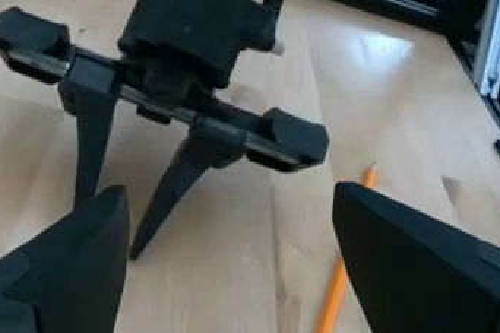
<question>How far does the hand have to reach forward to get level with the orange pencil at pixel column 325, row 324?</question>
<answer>9 cm or so.</answer>
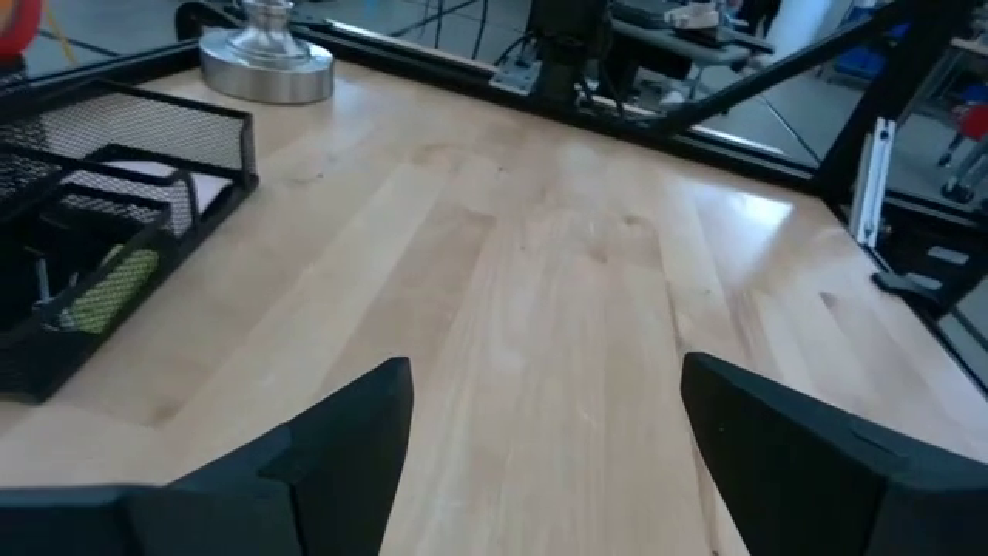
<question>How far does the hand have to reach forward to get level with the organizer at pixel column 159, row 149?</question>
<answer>25 cm or so.</answer>
